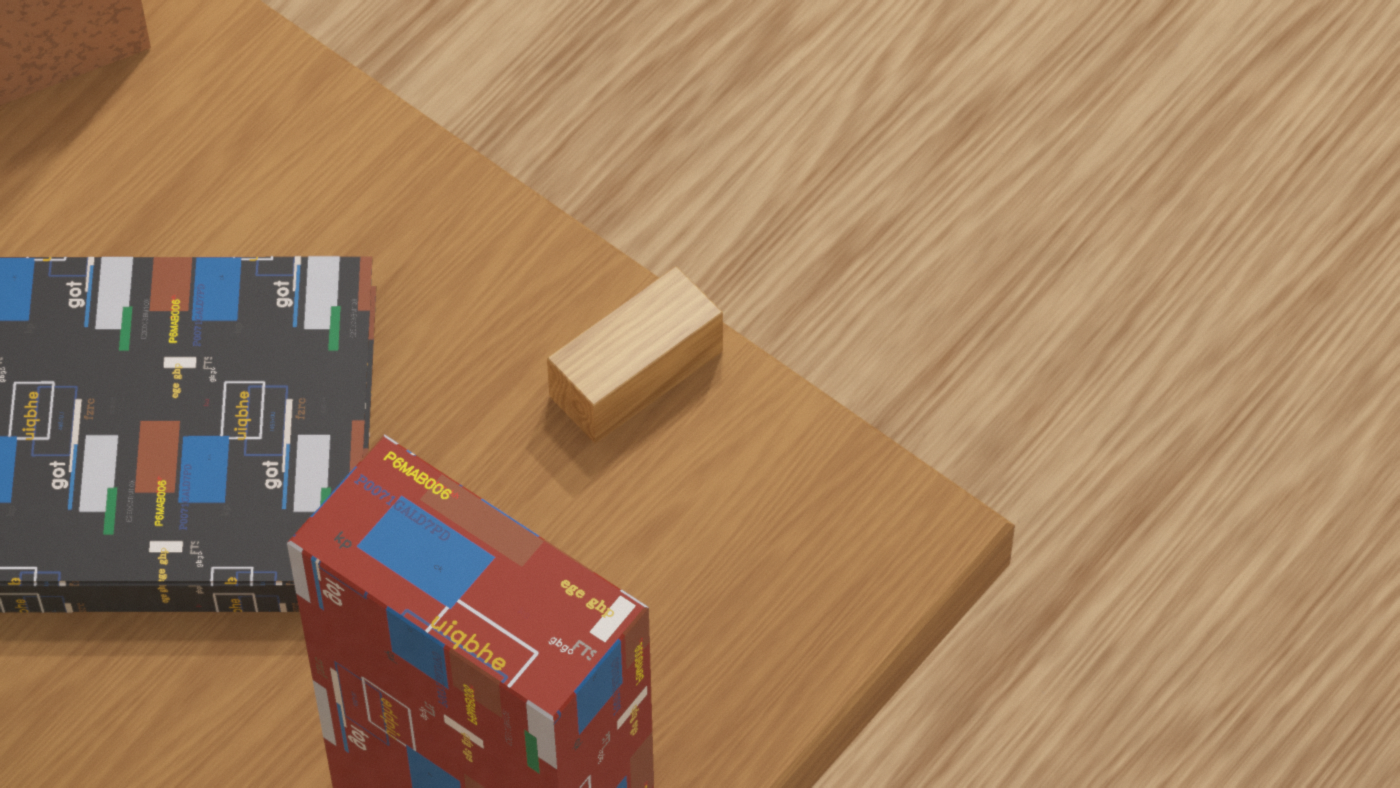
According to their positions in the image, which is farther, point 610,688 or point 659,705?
point 659,705

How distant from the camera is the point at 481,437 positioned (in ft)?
4.271

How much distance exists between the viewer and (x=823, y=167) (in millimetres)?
2312

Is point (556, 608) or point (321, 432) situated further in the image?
point (321, 432)

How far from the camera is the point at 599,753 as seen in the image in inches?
43.63

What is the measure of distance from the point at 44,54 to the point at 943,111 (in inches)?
40.91

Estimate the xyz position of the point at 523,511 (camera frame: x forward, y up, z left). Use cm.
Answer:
(128.8, -3.7, 5.5)

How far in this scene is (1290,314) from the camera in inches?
89.01

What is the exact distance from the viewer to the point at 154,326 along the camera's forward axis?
1.302 m

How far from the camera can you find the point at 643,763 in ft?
3.768

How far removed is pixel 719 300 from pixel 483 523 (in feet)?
3.883

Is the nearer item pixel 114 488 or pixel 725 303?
pixel 114 488

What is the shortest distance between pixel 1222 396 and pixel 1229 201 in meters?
0.128

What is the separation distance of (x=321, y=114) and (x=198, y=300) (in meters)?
0.093

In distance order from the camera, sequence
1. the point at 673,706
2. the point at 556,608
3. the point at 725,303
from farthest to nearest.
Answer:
1. the point at 725,303
2. the point at 673,706
3. the point at 556,608

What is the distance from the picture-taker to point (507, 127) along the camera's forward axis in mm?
2326

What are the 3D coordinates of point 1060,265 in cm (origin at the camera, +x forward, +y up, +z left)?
(227.8, 7.1, -20.0)

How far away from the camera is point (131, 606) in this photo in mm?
1267

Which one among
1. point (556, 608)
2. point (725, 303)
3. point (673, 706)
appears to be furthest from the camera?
point (725, 303)

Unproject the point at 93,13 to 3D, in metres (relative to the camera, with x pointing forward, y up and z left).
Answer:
(1.350, 0.125, 0.199)

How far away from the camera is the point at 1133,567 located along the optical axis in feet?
7.153

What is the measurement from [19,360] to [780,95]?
1.085 meters

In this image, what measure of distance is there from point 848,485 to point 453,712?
22.9 centimetres
